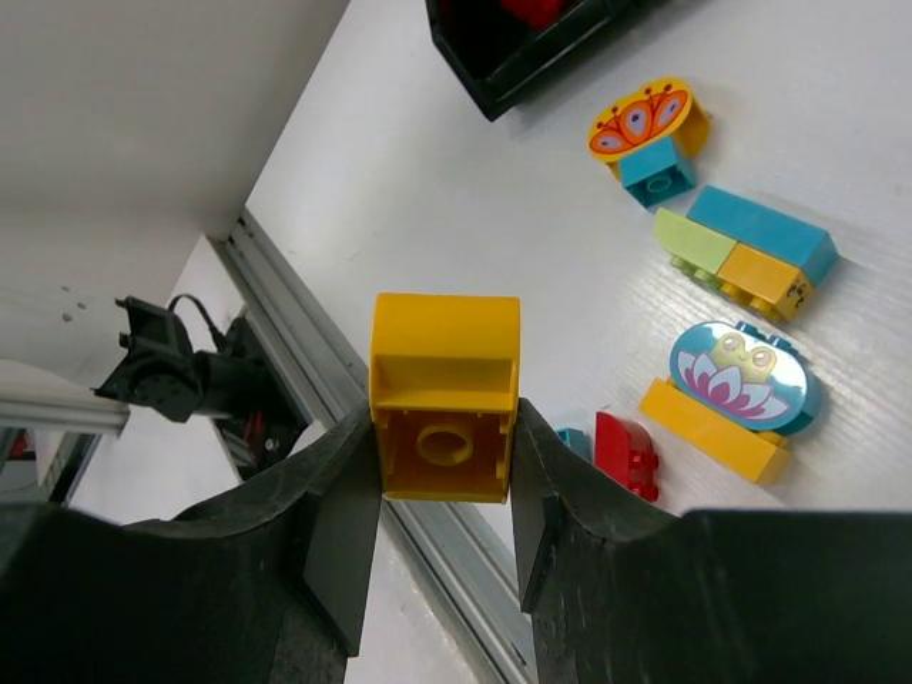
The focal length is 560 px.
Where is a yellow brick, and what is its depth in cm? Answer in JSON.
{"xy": [445, 406], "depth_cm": 12.6}
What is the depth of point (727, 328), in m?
0.26
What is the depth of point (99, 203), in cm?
66.3
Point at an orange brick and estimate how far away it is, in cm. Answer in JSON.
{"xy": [713, 432], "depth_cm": 25.4}
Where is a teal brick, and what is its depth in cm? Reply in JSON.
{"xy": [657, 168], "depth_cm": 30.2}
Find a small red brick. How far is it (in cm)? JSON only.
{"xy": [627, 453], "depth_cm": 27.9}
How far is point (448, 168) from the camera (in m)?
0.46
